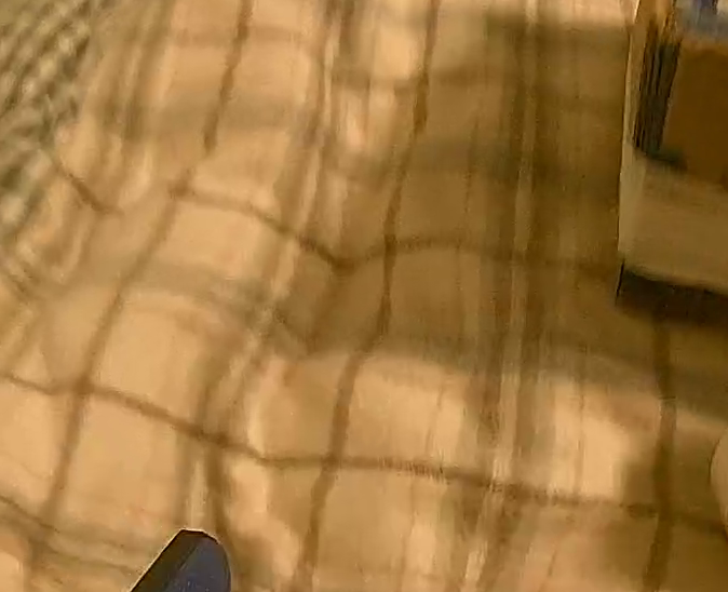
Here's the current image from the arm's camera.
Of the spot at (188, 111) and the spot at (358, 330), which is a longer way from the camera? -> The spot at (188, 111).
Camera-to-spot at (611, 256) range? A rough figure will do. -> 0.22 m.
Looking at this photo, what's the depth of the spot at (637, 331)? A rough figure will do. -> 0.20 m.
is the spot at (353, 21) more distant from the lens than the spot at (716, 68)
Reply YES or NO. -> YES.
